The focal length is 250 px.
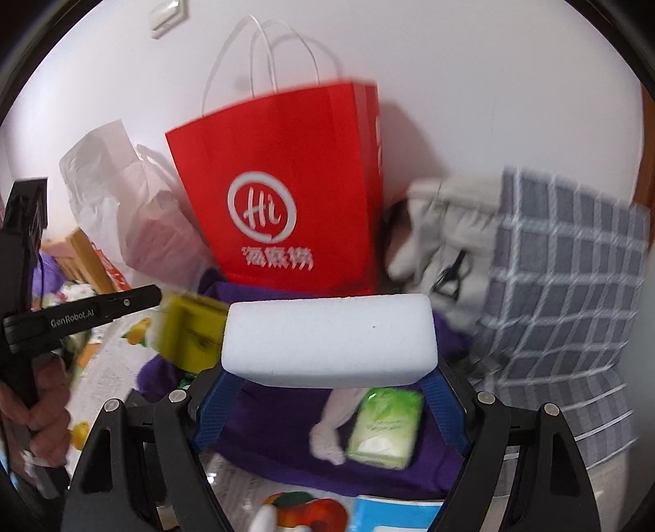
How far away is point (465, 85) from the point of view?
0.684 feet

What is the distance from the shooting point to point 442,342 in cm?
24.4

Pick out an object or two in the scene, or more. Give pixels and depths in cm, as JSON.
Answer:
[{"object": "white sponge block", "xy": [330, 340], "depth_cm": 8.7}, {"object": "grey bag", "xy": [450, 246], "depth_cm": 24.2}, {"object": "light green tissue pack", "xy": [385, 426], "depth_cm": 19.0}]

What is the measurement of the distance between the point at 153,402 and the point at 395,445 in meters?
0.267

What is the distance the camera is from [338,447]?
19.6cm

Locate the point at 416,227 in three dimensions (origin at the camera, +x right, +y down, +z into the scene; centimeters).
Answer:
(8.7, -5.2, 24.8)

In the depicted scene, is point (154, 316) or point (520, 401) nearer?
point (520, 401)

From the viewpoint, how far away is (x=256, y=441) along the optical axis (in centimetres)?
21.4

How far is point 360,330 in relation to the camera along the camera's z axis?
0.289 ft

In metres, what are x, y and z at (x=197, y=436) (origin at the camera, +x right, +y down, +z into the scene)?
(-0.042, 0.049, 0.058)

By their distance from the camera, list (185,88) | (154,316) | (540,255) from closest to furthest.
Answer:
(540,255)
(185,88)
(154,316)

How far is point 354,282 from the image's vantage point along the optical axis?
0.964 feet

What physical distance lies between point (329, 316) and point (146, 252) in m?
0.328

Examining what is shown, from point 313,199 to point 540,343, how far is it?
273mm

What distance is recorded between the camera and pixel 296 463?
19.2 centimetres

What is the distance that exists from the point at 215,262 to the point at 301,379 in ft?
1.138

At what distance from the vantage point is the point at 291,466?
0.185 metres
